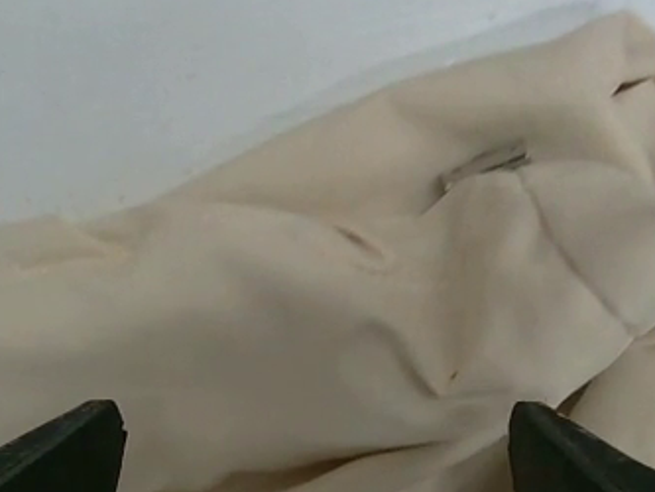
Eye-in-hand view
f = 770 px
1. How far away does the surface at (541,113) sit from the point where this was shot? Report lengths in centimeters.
~20.0 cm
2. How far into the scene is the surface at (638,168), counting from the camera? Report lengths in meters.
~0.192 m
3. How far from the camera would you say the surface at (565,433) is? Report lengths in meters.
~0.120 m
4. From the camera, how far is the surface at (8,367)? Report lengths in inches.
~7.7 in
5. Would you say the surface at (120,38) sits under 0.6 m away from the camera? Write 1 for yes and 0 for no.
1
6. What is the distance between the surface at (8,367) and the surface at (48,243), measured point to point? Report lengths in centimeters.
~3.7 cm
